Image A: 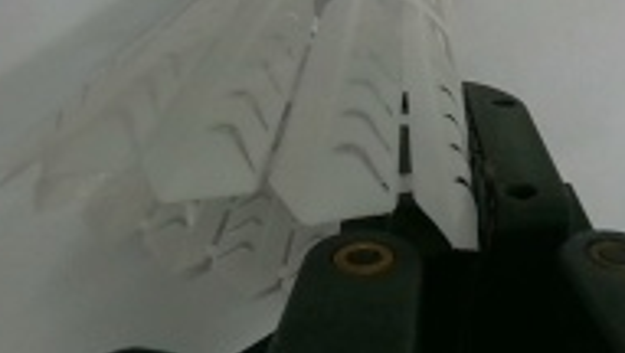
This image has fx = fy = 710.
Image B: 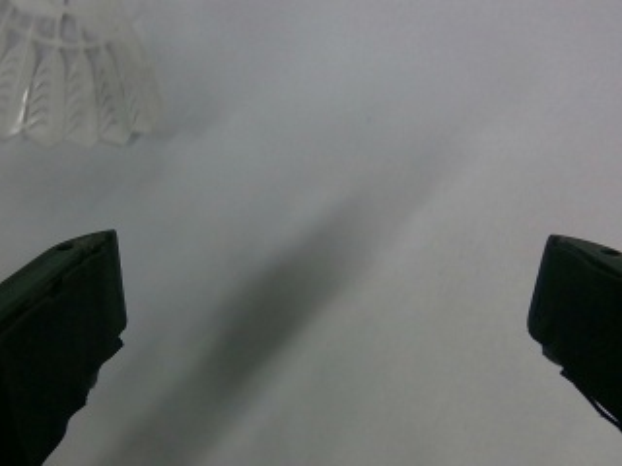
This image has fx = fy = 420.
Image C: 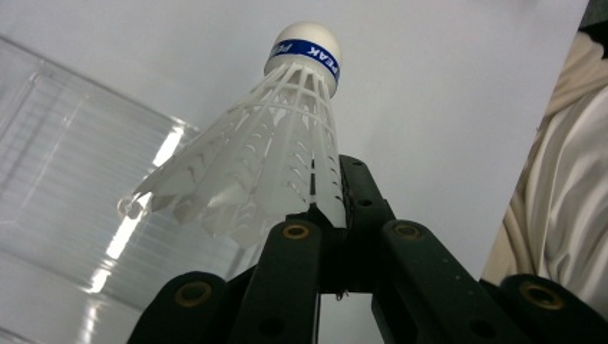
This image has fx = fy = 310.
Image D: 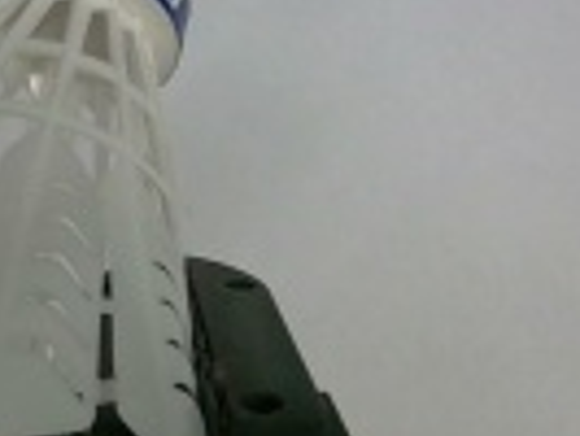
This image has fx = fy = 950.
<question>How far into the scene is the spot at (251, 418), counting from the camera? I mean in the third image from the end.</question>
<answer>0.149 m</answer>
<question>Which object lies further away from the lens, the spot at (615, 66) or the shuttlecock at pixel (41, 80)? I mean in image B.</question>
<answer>the spot at (615, 66)</answer>
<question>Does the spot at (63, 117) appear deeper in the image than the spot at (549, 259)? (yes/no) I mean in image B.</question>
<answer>yes</answer>
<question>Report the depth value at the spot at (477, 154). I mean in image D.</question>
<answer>0.206 m</answer>
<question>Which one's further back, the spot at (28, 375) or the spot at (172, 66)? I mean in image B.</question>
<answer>the spot at (172, 66)</answer>
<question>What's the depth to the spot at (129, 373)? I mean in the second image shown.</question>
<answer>0.141 m</answer>
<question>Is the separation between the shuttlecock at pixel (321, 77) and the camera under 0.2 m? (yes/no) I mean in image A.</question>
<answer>yes</answer>
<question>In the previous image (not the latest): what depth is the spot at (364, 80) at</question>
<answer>0.294 m</answer>
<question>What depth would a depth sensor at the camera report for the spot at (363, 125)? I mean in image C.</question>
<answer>0.291 m</answer>
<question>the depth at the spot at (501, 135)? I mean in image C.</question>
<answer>0.304 m</answer>
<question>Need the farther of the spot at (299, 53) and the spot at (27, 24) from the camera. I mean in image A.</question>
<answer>the spot at (27, 24)</answer>
